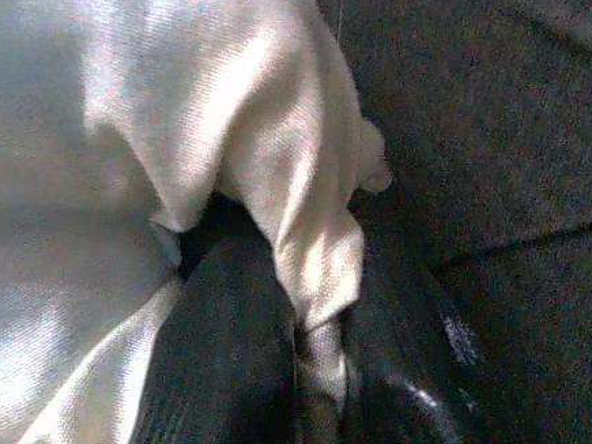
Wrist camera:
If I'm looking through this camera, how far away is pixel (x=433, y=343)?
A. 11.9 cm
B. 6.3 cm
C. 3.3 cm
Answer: B.
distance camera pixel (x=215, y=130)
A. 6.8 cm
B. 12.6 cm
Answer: A.
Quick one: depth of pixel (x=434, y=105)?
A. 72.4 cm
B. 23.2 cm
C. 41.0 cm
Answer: B.
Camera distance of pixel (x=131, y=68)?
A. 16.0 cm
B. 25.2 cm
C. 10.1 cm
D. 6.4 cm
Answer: D.
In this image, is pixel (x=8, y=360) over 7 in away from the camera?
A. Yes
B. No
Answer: B.
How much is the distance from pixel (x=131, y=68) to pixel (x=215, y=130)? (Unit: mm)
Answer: 13 mm
